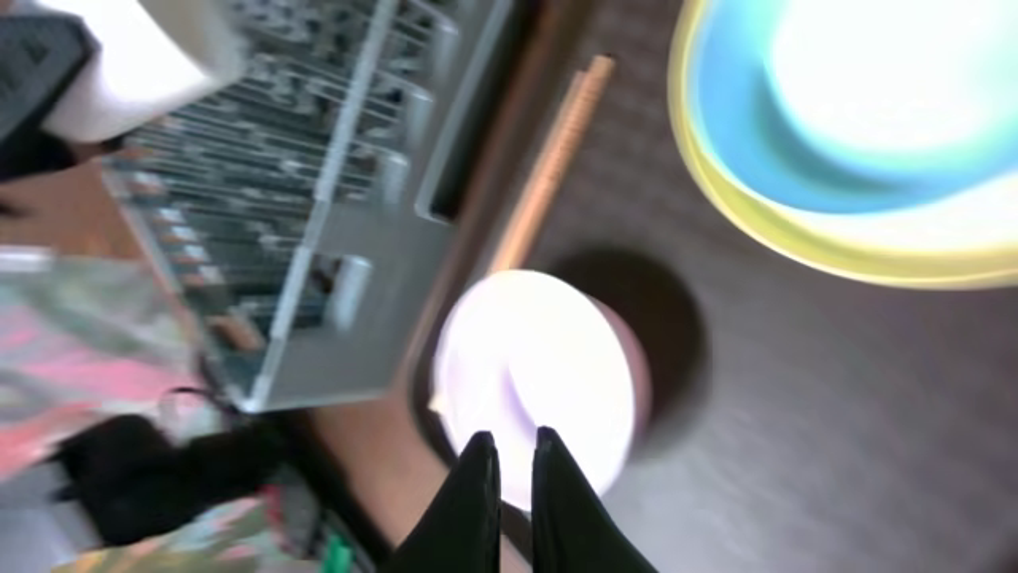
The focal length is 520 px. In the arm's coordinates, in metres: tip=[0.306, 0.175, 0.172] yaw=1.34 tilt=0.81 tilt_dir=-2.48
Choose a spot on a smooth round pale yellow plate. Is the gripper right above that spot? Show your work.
Smooth round pale yellow plate: pixel (959, 269)
Where the gripper would land: (758, 376)
Offset right in the image ≈ 0.070 m
Offset up in the image ≈ 0.045 m
Image right, in the arm's axes = (cos(yaw), sin(yaw)) = (cos(1.34), sin(1.34)) = (0.229, 0.973)
Image up, in the arm's axes = (-sin(yaw), cos(yaw)) = (-0.973, 0.229)
Move = offset right · image right + offset up · image up = 0.070 · (0.229, 0.973) + 0.045 · (-0.973, 0.229) = (-0.028, 0.078) m
Goal = tip + move = (0.306, 0.175) + (-0.028, 0.078) = (0.278, 0.253) m
Length of the move = √((-0.028)² + 0.078²) = 0.083 m
Lined up (within 0.02 m)? 0.083 ≥ 0.02, so no
